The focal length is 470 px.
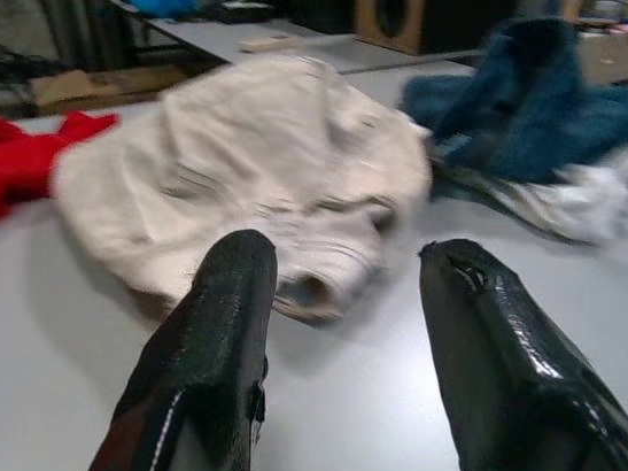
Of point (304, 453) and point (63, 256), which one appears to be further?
point (63, 256)

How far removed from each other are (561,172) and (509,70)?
0.337 feet

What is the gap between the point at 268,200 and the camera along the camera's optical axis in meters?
0.321

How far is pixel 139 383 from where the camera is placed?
0.062 meters

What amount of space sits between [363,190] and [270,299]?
0.955 feet

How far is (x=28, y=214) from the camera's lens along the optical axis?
0.398 m

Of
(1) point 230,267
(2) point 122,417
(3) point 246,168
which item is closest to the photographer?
(2) point 122,417

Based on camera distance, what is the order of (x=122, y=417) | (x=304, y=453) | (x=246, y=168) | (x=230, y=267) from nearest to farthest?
(x=122, y=417) < (x=230, y=267) < (x=304, y=453) < (x=246, y=168)

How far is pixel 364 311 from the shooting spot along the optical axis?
30.6 cm

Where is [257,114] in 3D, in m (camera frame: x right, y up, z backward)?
(-0.047, 0.099, -0.379)

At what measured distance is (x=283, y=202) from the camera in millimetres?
334

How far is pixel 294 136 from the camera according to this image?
1.251 feet

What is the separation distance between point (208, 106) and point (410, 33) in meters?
0.714

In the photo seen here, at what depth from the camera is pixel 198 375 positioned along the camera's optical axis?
0.059 meters

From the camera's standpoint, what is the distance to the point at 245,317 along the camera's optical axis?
69 millimetres

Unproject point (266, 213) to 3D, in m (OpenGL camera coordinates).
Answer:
(-0.031, 0.014, -0.300)

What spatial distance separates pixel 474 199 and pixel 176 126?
274 mm

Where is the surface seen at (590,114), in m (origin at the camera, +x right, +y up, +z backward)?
(0.271, 0.119, -0.456)

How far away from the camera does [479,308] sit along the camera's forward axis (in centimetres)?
7.2

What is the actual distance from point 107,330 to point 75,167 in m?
0.149

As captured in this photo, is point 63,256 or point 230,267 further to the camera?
point 63,256

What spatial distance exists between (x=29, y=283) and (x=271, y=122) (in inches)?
8.39
